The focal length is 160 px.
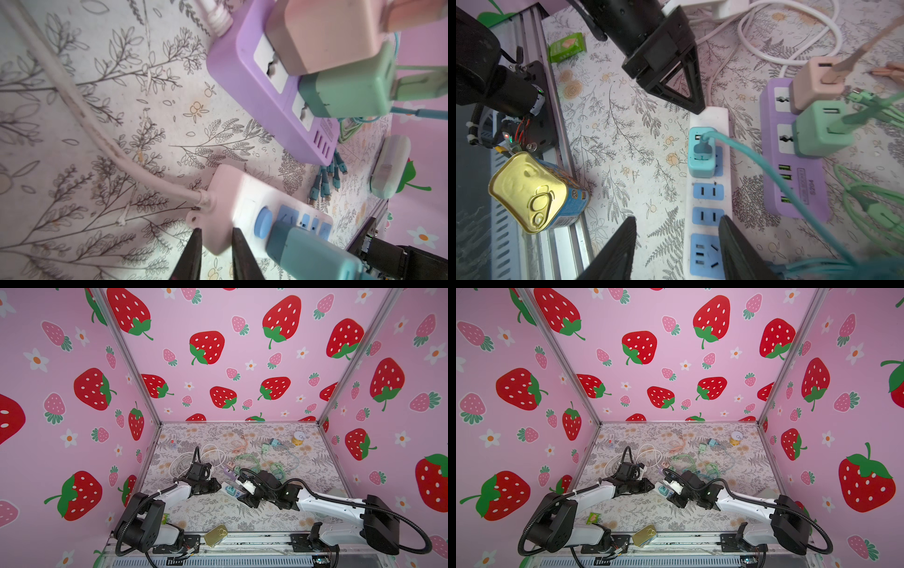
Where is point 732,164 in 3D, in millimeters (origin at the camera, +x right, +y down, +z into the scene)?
(74, 35, 211)

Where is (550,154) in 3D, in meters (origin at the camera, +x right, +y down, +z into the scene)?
(-0.208, 0.027, 0.259)

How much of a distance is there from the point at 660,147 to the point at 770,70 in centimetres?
20.8

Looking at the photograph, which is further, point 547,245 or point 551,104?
point 551,104

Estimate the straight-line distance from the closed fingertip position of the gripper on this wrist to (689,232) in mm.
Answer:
86

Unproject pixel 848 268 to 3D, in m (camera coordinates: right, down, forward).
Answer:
(0.173, 0.125, 0.158)

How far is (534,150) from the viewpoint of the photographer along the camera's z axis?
25.2 centimetres

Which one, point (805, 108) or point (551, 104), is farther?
point (551, 104)

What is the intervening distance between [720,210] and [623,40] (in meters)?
0.185

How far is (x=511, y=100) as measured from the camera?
243mm

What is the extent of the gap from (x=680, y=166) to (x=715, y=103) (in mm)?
107

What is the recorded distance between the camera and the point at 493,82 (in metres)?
0.223

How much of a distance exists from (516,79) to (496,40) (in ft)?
0.168

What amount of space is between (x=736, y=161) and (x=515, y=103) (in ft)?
1.144

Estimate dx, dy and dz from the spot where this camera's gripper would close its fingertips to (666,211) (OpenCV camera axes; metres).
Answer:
(-0.012, 0.041, 0.109)

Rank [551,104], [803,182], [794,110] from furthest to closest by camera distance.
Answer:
[551,104] → [794,110] → [803,182]

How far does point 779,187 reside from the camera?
0.541ft

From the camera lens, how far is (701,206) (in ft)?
0.567

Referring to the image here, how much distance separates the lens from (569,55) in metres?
0.326

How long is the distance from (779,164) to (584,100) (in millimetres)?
317

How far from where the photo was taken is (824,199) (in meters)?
0.157

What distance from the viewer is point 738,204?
0.636 feet

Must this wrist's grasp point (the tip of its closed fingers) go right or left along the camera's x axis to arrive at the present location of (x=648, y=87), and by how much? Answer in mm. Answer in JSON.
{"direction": "left", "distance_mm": 28}

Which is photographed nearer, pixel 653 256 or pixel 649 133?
pixel 653 256

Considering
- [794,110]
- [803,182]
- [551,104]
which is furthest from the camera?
[551,104]

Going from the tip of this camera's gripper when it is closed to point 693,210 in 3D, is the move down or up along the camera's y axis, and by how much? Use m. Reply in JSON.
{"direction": "down", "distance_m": 0.026}

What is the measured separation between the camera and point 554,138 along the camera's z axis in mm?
260
